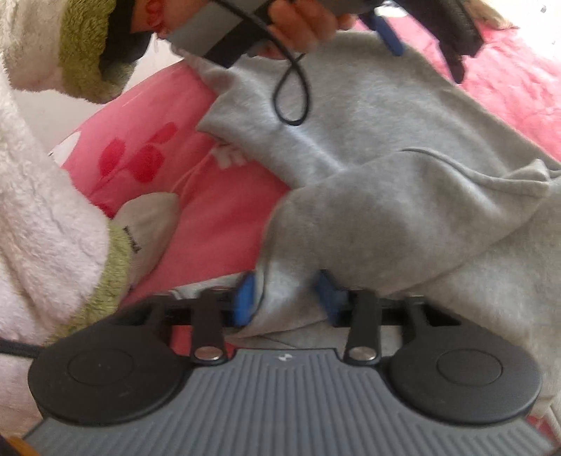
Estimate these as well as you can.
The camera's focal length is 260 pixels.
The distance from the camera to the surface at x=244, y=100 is 8.6 in.
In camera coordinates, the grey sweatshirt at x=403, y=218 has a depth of 5.6 in.
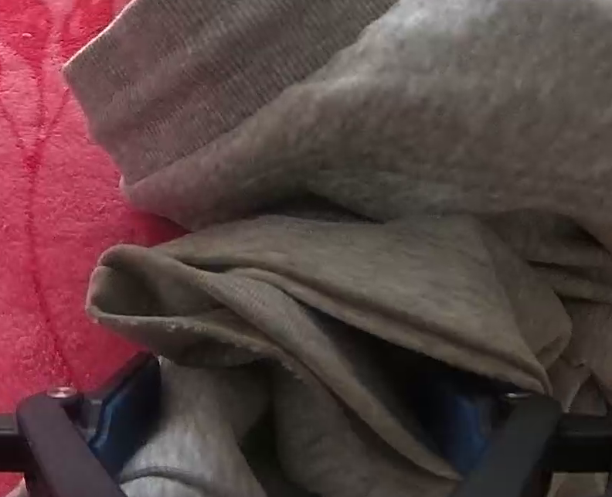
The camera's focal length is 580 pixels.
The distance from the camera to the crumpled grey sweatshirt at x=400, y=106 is 4.9 in.
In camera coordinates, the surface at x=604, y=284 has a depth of 5.2 in.
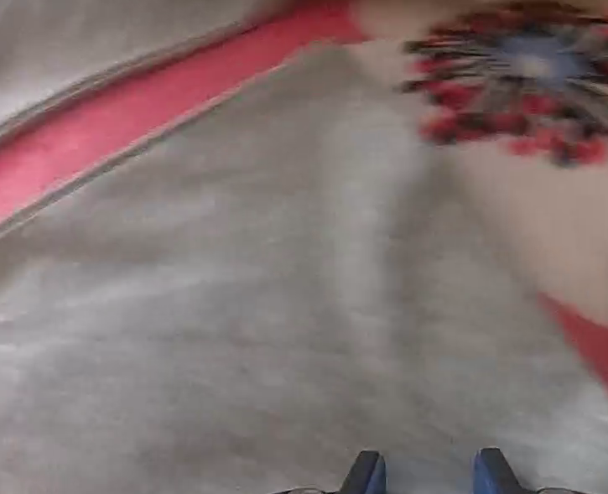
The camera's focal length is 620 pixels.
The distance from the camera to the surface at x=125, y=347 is 8.1 in.
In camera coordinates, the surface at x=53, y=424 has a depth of 7.6 in.
